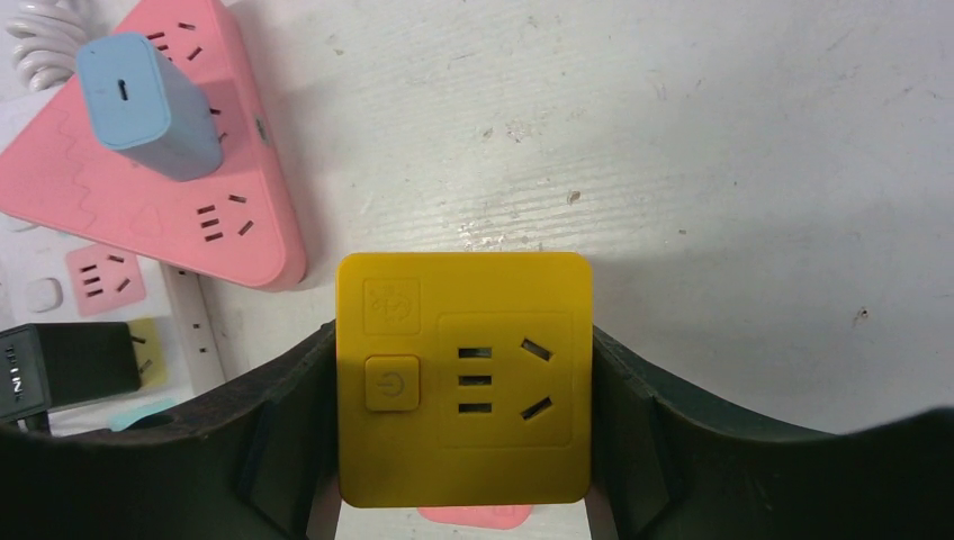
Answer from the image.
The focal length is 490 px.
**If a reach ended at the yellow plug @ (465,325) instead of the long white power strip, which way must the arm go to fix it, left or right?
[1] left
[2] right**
1

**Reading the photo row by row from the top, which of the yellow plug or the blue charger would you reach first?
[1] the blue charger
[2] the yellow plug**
1

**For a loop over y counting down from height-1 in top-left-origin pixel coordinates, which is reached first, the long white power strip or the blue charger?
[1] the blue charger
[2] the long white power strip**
2

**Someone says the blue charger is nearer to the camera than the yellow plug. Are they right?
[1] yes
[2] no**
2

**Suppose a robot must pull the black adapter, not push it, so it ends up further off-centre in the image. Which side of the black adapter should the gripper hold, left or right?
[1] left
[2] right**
1

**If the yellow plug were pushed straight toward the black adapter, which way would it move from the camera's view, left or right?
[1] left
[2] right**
1

